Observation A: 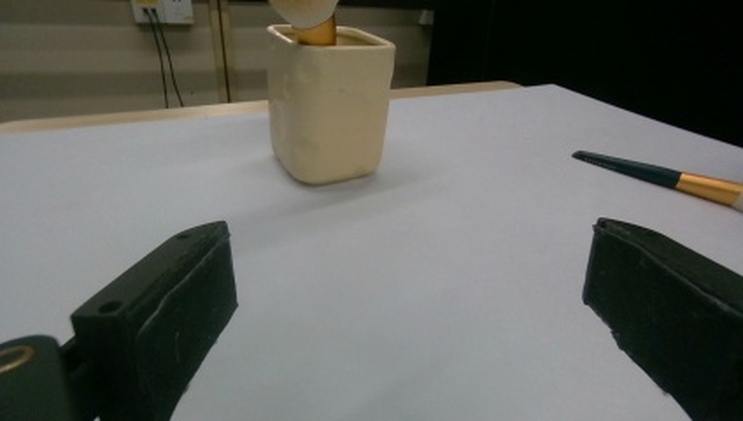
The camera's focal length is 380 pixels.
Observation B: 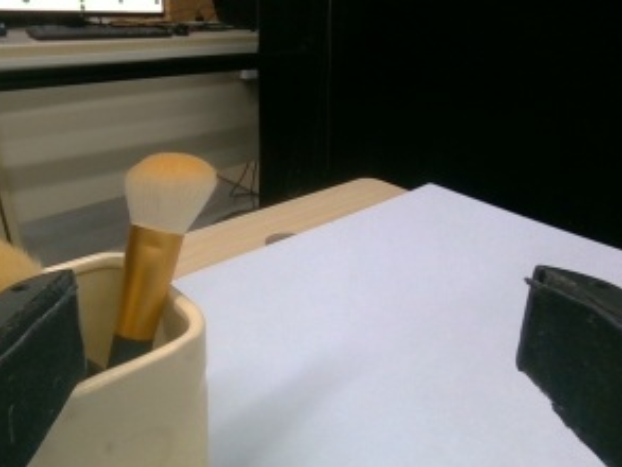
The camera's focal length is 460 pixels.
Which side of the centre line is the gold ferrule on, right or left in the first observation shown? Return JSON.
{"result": "right"}
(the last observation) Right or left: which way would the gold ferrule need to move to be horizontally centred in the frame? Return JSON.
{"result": "right"}
